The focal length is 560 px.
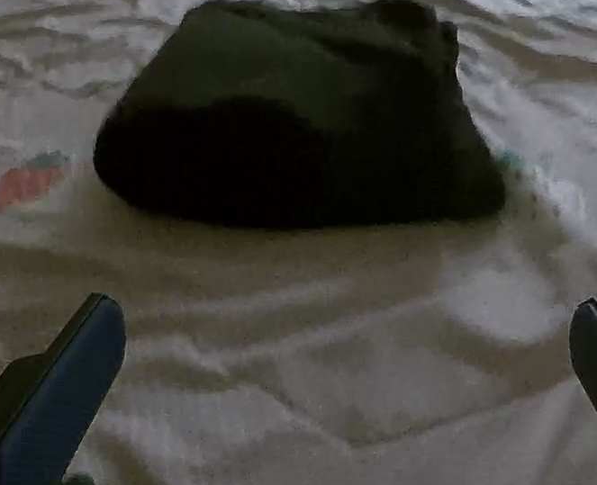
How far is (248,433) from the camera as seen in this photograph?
0.591 feet

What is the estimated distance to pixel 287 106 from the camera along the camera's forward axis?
9.88 inches

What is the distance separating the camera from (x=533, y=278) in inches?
8.53

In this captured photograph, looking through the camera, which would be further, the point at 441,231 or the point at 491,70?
the point at 491,70

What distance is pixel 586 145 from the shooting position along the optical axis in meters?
0.293

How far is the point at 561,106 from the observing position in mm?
330

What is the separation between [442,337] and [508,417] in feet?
0.134

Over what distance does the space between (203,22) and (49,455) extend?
34.1 cm

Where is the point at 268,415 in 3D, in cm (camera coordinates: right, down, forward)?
(-1.1, 6.0, 18.5)

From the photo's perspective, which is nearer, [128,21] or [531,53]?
[531,53]

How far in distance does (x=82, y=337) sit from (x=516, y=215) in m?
0.208

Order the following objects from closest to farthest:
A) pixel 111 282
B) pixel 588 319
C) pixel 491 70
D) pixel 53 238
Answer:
1. pixel 588 319
2. pixel 111 282
3. pixel 53 238
4. pixel 491 70

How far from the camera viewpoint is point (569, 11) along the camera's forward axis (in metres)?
0.448

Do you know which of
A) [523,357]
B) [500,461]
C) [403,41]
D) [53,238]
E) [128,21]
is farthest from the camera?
[128,21]

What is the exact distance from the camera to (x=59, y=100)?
1.312 ft

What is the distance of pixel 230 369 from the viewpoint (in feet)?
0.662

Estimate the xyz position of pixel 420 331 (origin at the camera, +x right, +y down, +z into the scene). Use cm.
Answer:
(4.6, 3.5, 20.5)

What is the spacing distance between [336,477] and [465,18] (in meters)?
0.407

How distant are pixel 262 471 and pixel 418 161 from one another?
150mm

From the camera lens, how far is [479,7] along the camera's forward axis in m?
0.449

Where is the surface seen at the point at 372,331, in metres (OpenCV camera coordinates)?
(0.028, 0.034, 0.209)

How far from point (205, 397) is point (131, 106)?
0.480 ft

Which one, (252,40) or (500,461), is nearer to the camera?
(500,461)
